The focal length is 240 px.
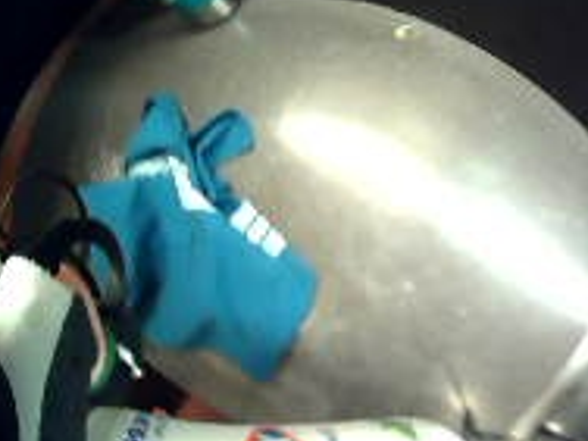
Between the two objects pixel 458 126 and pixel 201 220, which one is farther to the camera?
pixel 201 220

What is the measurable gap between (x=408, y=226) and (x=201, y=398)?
453 mm

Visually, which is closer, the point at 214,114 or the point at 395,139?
the point at 395,139

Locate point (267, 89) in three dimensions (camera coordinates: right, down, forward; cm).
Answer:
(-4.2, -18.0, 31.5)

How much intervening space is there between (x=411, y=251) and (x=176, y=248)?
11.47 inches

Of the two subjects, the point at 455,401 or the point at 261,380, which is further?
the point at 261,380

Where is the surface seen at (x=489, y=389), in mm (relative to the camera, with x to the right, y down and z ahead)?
(235, 195, 171)

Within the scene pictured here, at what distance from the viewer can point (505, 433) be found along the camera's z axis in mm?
144

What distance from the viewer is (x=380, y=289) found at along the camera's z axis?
0.785 ft

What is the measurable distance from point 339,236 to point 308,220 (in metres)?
0.041

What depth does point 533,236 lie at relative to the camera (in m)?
0.173

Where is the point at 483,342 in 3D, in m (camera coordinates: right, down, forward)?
(0.211, 0.127, 0.185)

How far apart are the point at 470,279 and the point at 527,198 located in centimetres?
11.4

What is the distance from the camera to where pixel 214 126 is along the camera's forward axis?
0.322m

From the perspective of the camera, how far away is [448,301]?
0.680ft

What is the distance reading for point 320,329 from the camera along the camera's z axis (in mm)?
264

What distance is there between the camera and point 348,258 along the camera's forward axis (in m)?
0.255

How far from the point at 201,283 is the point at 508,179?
379 mm

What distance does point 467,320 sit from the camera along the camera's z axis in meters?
0.196

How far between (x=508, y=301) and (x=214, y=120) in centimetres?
43.3

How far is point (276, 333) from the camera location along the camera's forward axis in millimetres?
268
